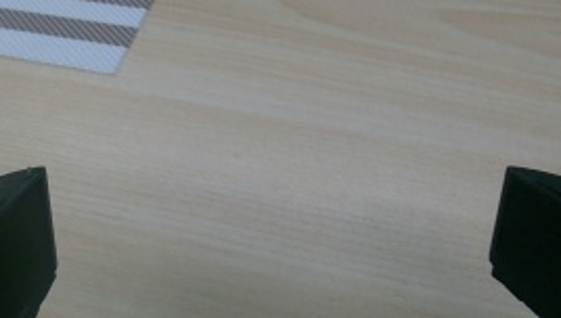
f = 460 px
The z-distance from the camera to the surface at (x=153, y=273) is 13.2 cm.
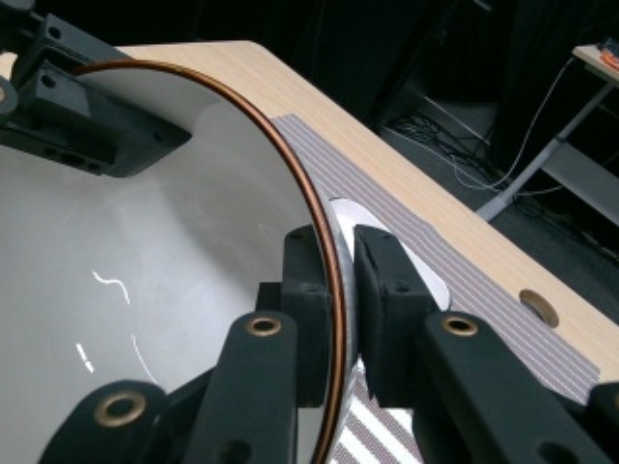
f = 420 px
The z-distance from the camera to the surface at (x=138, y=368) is 13.3 cm.
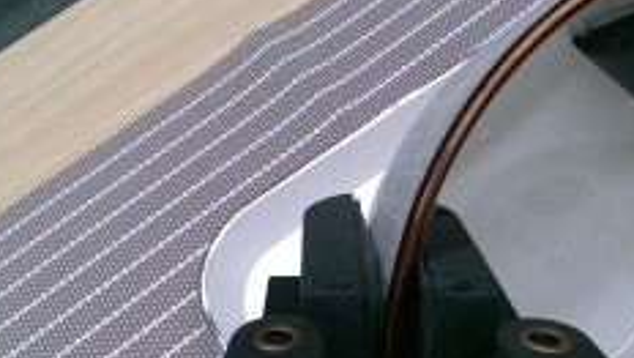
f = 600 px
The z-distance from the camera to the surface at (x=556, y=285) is 13.7 cm.
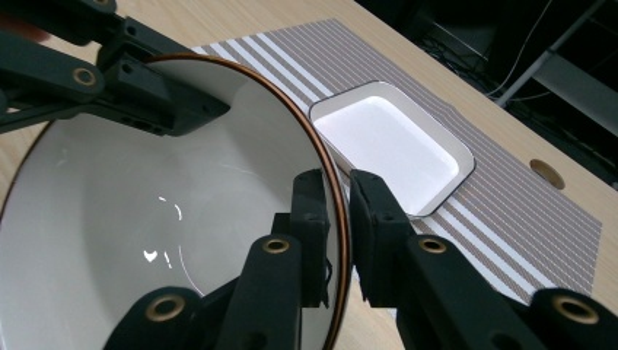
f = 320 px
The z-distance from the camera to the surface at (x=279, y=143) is 10.8 cm.
